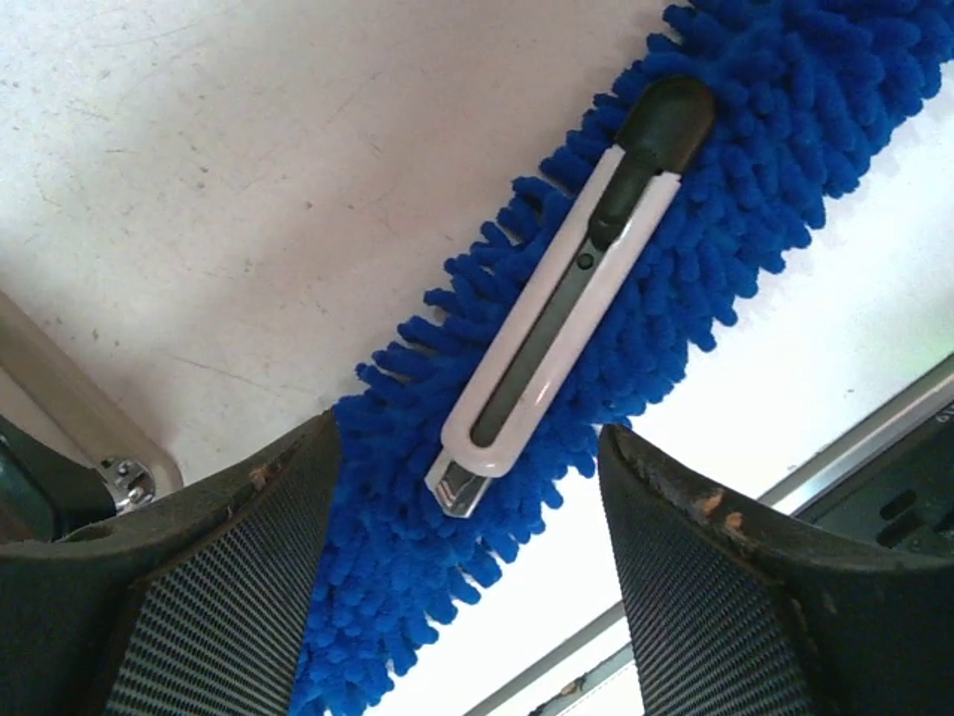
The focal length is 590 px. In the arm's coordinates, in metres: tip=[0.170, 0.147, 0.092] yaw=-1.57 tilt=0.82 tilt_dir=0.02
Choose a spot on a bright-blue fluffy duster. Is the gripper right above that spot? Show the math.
Bright-blue fluffy duster: pixel (816, 81)
Spot straight below the gripper: (474, 407)
Gap right in the picture ≈ 0.113 m
Gap up in the picture ≈ 0.112 m
Picture right, in the arm's axes = (cos(yaw), sin(yaw)) = (cos(-1.57), sin(-1.57)) = (0.001, -1.000)
Picture up, in the arm's axes = (-sin(yaw), cos(yaw)) = (1.000, 0.001)
Move = gap right · picture right + gap up · picture up = 0.113 · (0.001, -1.000) + 0.112 · (1.000, 0.001) = (0.112, -0.113) m
New position = tip + move = (0.170, 0.147) + (0.112, -0.113) = (0.282, 0.034) m
Length of the move = √(0.112² + (-0.113)²) = 0.159 m
Lined up (within 0.02 m)? 0.159 ≥ 0.02, so no
